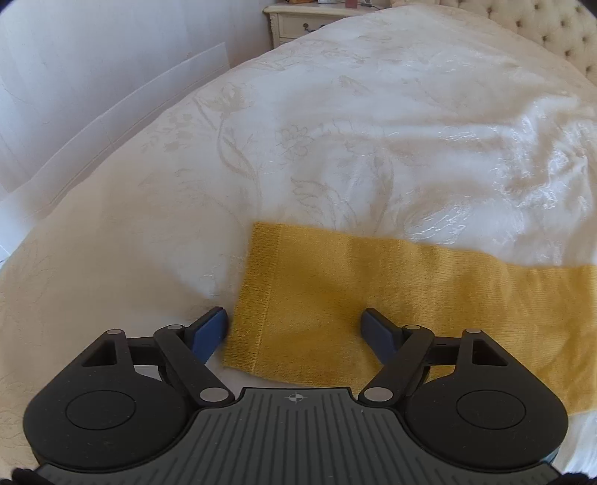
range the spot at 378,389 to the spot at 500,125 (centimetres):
38
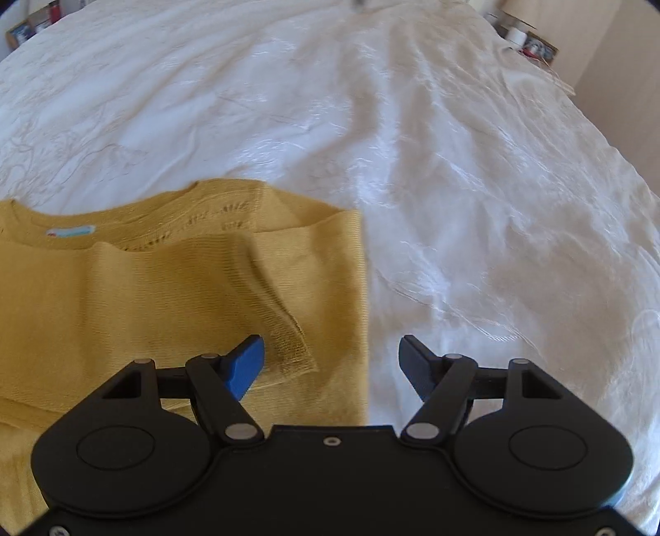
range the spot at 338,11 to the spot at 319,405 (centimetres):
77
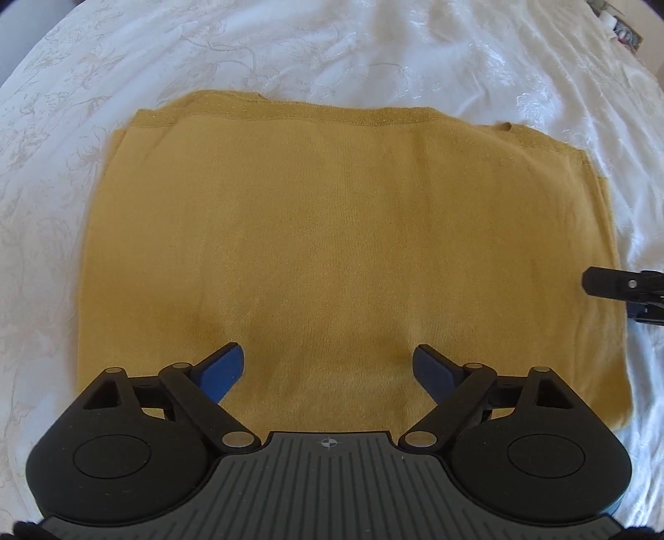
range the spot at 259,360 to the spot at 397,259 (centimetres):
9
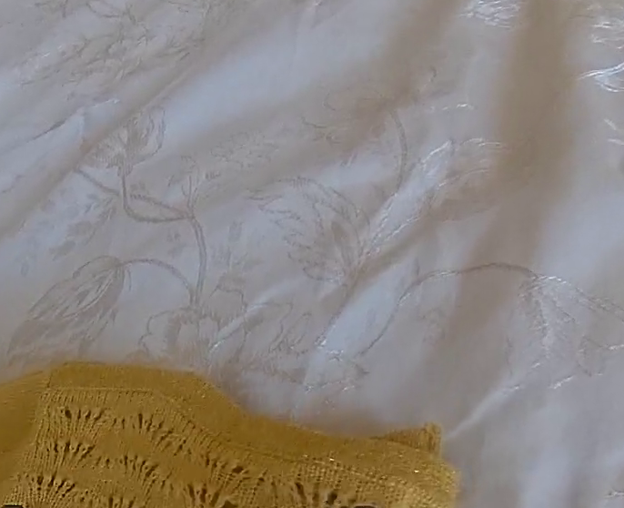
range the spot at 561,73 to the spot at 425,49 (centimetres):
8
